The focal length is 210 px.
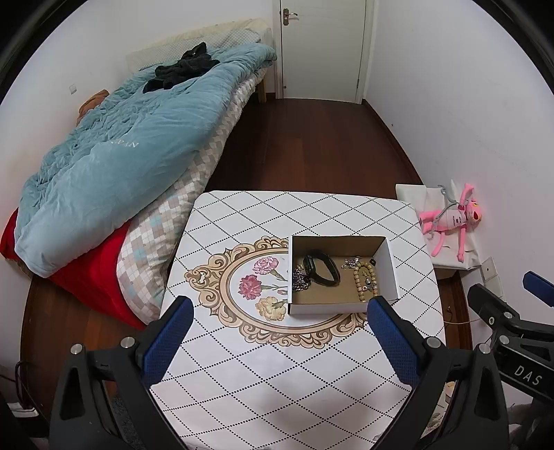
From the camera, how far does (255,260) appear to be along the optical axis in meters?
0.41

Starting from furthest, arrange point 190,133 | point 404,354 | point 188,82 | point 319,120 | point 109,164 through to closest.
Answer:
point 319,120 > point 188,82 > point 190,133 > point 109,164 > point 404,354

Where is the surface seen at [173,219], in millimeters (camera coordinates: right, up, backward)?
(-258, 39, -474)

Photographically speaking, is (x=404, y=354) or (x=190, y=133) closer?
(x=404, y=354)

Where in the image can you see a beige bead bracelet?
(365, 284)

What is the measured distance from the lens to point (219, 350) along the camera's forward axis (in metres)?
0.31

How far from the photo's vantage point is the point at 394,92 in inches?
46.05

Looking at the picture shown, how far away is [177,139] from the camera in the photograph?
1.528ft

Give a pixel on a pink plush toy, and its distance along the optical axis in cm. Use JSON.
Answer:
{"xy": [450, 218], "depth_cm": 66.6}

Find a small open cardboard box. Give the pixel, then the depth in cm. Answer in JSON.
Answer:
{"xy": [341, 309], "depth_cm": 31.4}

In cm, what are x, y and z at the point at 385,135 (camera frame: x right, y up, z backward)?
(89.2, 83.9, -147.3)

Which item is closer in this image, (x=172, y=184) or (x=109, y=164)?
(x=109, y=164)

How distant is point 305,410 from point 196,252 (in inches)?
14.35

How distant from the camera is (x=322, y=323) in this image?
0.34m

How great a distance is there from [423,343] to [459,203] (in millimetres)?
923

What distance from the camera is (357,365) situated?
289 millimetres

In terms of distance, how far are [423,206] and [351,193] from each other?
41.7 cm

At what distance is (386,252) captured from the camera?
340mm

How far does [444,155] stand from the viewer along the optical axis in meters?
0.79

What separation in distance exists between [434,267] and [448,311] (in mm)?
295

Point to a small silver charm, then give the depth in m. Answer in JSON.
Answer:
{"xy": [351, 262], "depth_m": 0.393}

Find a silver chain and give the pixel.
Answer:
[300, 279]

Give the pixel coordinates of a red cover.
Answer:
(94, 273)
